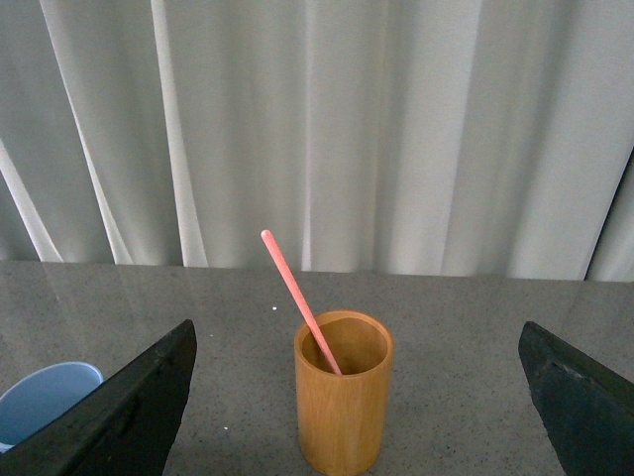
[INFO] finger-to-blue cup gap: 34.7 cm.
